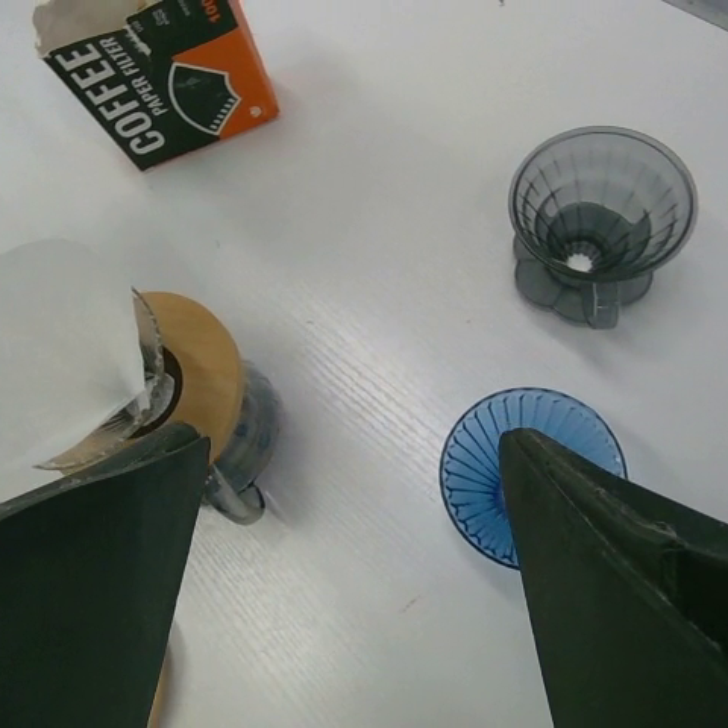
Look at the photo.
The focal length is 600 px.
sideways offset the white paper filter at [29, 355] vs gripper Left 5.5 inches
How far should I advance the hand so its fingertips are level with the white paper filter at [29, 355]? 3.2 inches
